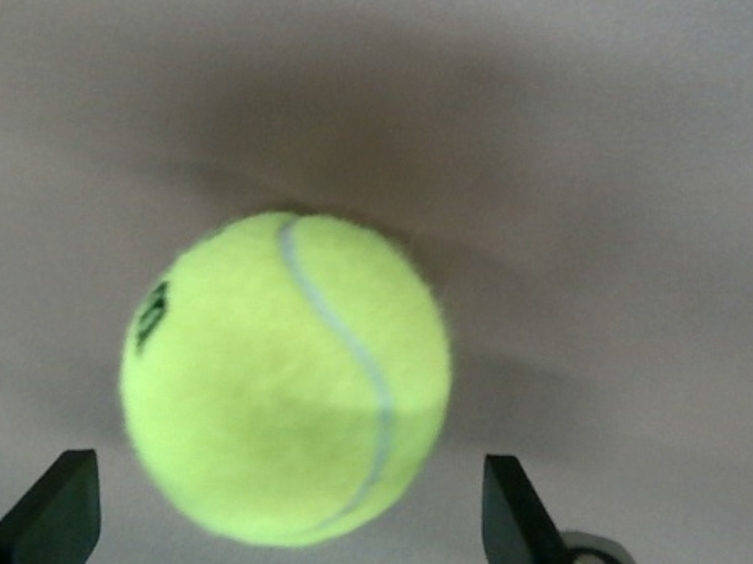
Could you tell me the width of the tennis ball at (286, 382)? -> 0.067 m
